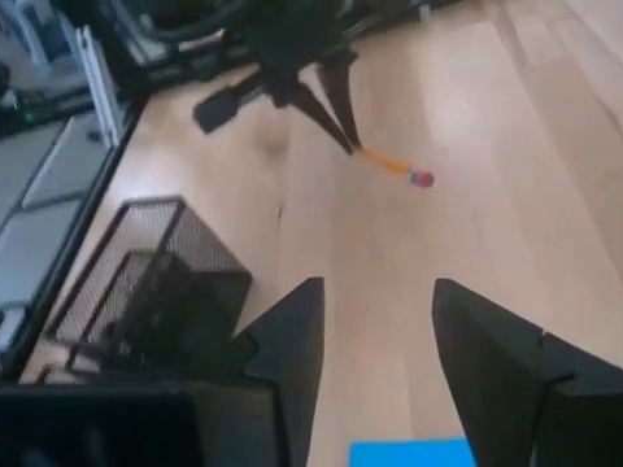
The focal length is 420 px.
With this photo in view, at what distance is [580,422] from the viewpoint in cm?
4.8

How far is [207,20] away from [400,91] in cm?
25.8

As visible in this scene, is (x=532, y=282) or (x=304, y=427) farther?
(x=532, y=282)

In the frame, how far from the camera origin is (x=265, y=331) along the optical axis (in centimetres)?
7.6

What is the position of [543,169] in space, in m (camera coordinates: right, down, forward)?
(0.187, -0.052, 0.324)

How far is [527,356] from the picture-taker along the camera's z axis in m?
0.06

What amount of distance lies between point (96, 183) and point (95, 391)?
562 millimetres

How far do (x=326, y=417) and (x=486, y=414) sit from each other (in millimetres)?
212

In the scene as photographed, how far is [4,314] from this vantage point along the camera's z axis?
402 millimetres

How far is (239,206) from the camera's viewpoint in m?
0.43

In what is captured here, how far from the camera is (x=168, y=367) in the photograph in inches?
11.77

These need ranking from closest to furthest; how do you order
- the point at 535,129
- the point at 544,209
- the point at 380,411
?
the point at 380,411 < the point at 544,209 < the point at 535,129

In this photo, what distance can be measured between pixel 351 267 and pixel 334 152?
14.9 centimetres

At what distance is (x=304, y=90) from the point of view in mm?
323

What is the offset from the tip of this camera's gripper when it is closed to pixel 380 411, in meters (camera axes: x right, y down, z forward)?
(0.024, 0.092, 0.149)

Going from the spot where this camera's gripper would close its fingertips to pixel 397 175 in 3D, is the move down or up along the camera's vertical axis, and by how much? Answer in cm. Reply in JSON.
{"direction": "up", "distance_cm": 7.1}

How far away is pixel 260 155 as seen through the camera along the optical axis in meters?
0.48

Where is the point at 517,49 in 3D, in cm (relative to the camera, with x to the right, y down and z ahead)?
(22.0, -19.7, 43.0)

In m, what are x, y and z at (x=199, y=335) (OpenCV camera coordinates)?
(-0.086, 0.078, 0.331)

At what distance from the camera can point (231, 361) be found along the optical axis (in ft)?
0.22

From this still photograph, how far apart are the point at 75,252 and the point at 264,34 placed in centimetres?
32.6

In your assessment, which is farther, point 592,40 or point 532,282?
point 592,40

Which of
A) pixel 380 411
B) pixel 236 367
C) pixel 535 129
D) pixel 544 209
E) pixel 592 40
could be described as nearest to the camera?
pixel 236 367

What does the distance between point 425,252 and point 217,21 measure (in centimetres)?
21.3

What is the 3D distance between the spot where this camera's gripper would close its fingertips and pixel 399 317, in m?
0.19

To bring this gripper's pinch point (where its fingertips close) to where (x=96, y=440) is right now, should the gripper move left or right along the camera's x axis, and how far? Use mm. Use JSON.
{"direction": "left", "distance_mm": 38}

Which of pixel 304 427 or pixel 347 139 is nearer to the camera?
pixel 304 427
